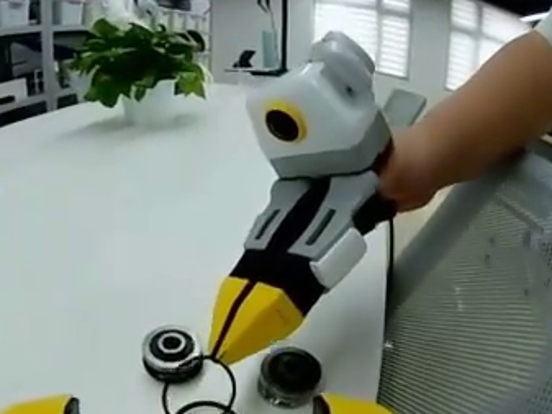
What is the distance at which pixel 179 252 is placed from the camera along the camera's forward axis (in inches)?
13.86

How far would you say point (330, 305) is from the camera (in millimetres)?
305

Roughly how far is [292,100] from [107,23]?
2.640 feet

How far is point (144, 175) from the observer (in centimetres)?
53.9

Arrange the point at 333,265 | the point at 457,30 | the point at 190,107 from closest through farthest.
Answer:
the point at 333,265 < the point at 190,107 < the point at 457,30

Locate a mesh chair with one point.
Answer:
(546, 334)

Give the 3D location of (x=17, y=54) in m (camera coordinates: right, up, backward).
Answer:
(-1.942, 1.292, -1.988)

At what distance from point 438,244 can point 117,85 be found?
0.789 meters

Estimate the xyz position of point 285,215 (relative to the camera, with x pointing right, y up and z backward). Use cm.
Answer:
(0.6, -0.5, -21.9)

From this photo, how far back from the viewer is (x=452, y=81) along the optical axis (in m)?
4.619

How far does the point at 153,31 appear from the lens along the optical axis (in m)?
0.787

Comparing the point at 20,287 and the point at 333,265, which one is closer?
the point at 333,265

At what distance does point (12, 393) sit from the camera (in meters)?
0.165

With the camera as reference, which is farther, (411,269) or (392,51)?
(392,51)

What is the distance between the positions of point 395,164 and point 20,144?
883 millimetres

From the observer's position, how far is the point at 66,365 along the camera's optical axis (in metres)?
0.200

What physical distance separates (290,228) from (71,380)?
7.35 inches

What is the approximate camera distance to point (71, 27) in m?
2.047
